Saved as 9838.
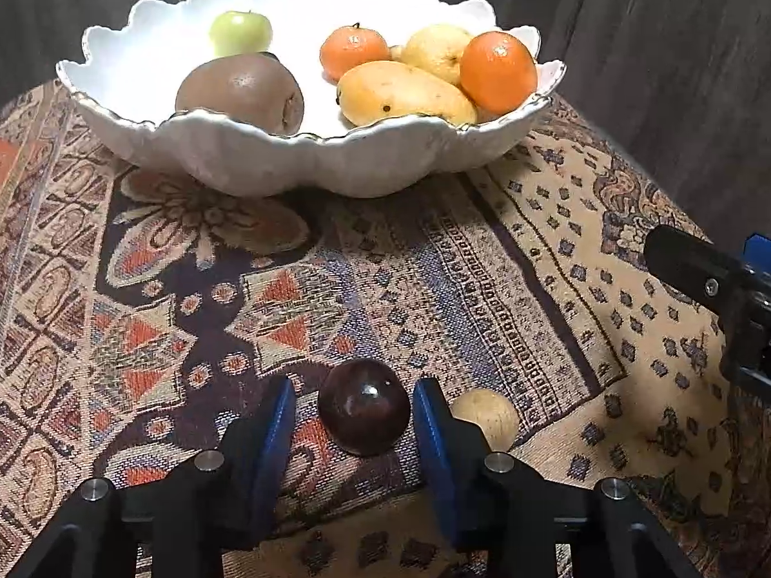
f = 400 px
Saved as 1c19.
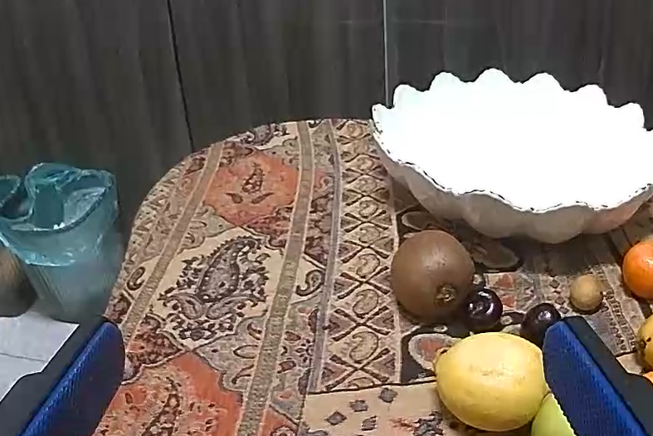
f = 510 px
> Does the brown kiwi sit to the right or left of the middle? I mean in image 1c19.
right
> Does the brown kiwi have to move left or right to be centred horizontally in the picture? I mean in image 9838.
right
